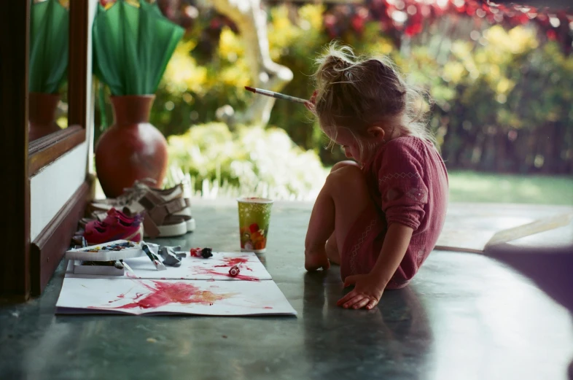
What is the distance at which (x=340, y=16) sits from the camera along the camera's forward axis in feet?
20.9

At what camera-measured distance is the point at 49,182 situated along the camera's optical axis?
172cm

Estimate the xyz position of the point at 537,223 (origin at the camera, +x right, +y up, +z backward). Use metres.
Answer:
(0.99, -0.13, -2.60)

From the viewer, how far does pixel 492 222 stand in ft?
9.20

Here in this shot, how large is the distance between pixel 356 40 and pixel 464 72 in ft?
3.68

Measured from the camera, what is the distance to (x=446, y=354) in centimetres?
123

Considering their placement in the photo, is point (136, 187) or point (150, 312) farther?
point (136, 187)

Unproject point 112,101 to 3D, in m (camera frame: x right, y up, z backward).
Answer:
(-0.77, 0.39, -2.90)

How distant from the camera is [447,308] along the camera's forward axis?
155cm

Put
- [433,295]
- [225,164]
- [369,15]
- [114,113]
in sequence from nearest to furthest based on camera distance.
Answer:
1. [433,295]
2. [114,113]
3. [225,164]
4. [369,15]

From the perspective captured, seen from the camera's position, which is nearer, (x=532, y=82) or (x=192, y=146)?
(x=192, y=146)

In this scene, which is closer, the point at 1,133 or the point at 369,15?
the point at 1,133

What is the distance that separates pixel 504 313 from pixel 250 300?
0.59 m

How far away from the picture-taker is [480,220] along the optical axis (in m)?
2.83

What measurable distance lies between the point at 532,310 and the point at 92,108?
215cm

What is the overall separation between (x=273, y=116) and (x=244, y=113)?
0.44m

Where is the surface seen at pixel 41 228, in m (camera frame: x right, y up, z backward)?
(-0.59, -0.09, -1.59)

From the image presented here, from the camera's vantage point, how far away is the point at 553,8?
2.23m

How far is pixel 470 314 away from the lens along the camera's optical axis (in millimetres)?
1501

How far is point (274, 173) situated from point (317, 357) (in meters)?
3.38

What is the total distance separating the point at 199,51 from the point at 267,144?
177 centimetres

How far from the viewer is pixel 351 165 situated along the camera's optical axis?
166 centimetres

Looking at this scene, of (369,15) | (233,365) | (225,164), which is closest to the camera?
(233,365)
